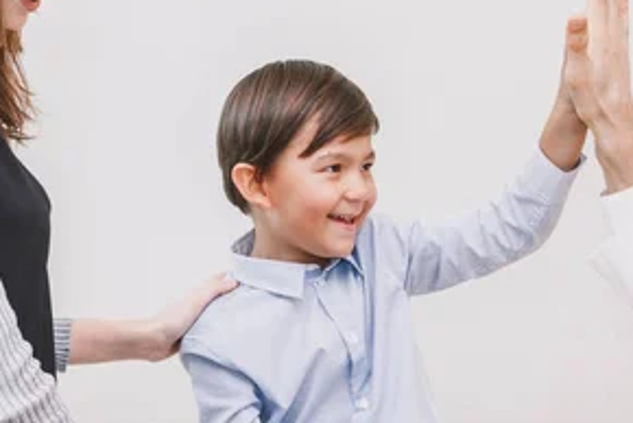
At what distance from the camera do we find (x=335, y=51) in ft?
7.97

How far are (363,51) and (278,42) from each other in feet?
0.55

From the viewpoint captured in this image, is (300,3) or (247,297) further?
(300,3)

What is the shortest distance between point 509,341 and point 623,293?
2.29 feet

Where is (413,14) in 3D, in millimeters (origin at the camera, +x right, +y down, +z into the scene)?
(175, -357, 2388)

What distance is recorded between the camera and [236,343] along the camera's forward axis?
1.82 m

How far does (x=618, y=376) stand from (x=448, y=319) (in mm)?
326

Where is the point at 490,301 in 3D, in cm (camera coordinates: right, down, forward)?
(32, 17, 241)

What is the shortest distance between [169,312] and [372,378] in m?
0.30

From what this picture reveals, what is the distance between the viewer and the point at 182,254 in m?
2.56

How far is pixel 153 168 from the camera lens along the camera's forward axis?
2561mm

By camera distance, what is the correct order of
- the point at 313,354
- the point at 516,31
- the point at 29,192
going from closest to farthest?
the point at 29,192
the point at 313,354
the point at 516,31

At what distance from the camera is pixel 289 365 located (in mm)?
1827

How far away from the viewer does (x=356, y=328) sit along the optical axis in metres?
1.85

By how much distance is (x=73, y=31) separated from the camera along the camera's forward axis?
2576 mm

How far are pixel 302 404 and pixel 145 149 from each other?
2.87 feet

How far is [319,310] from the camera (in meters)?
1.86

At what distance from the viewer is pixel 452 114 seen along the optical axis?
238 centimetres

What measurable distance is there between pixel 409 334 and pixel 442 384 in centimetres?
59

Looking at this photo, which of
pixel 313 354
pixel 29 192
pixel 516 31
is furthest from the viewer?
pixel 516 31

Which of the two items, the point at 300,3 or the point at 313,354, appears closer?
the point at 313,354

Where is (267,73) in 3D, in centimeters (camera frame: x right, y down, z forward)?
(-7, -20, 188)

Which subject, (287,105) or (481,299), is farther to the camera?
(481,299)
